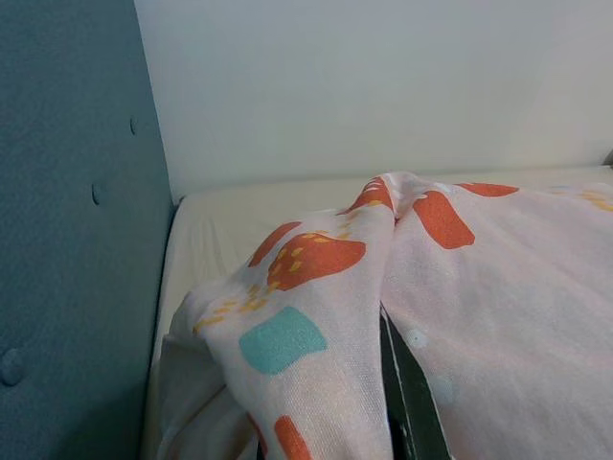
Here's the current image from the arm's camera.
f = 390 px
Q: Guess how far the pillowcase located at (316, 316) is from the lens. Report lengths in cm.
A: roughly 7.6cm
